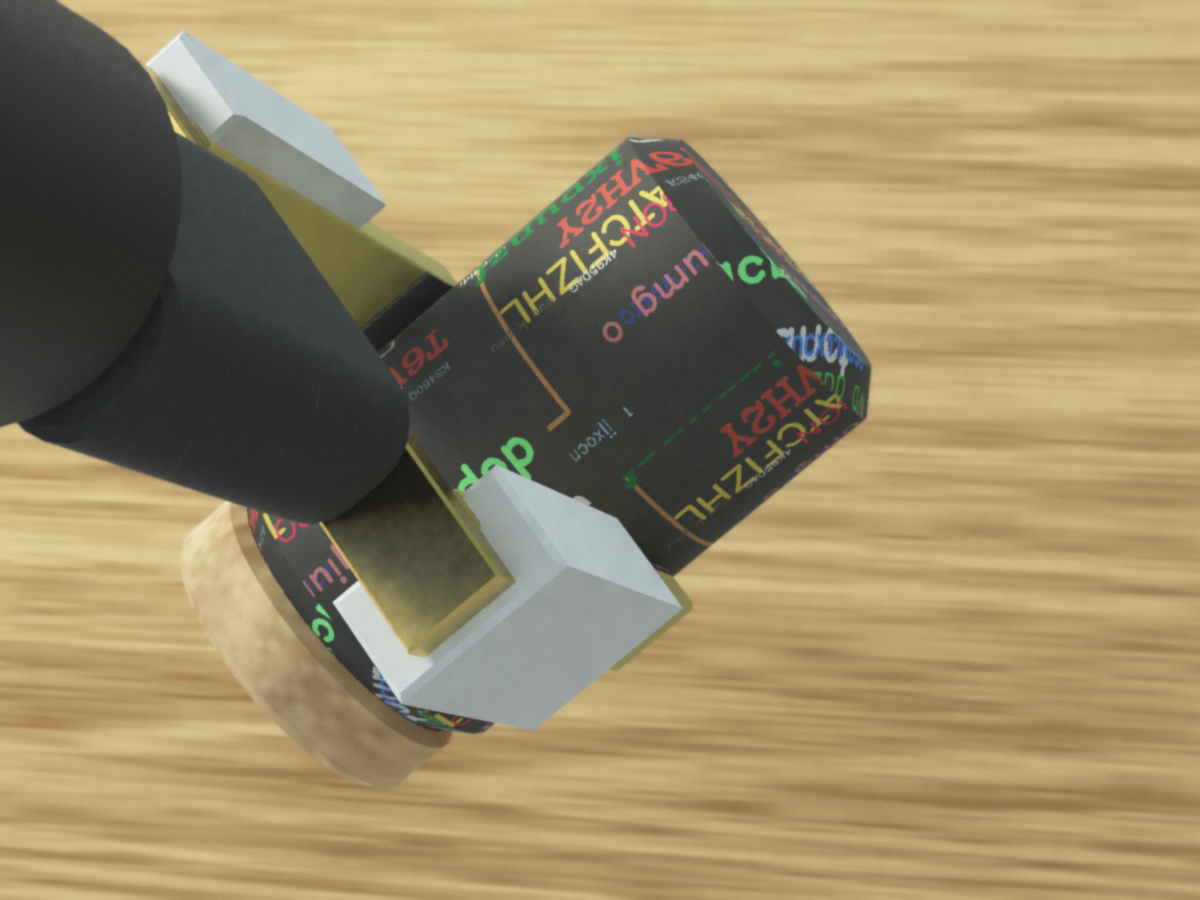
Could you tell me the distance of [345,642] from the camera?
1.367 feet

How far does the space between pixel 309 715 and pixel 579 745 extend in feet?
1.321

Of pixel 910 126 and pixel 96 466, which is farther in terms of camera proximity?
pixel 96 466

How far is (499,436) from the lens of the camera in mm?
409

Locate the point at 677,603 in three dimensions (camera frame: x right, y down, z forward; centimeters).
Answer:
(1.1, 2.3, 38.0)

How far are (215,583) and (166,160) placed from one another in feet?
0.519

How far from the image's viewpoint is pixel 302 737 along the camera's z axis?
1.386ft

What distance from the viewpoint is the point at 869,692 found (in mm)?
798

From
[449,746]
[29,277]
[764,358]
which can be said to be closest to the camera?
[29,277]

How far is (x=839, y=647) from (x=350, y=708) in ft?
1.289

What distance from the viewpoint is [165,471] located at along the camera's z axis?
0.303 metres

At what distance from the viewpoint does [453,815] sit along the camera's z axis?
2.728 ft

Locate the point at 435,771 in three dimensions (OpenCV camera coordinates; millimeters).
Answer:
(-53, 103, 829)

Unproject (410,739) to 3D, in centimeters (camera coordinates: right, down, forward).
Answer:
(-3.1, 4.8, 43.0)

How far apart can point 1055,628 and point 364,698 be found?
0.402 meters

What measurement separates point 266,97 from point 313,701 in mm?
99

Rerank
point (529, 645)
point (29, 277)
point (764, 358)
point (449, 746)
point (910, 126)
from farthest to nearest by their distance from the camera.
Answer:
point (449, 746) > point (910, 126) > point (764, 358) > point (529, 645) > point (29, 277)

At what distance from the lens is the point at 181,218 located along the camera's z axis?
305 millimetres

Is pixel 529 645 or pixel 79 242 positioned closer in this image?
pixel 79 242

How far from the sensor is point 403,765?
0.436m

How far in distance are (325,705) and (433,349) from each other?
0.198 feet

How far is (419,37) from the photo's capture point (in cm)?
78.0

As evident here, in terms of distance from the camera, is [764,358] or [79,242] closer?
[79,242]
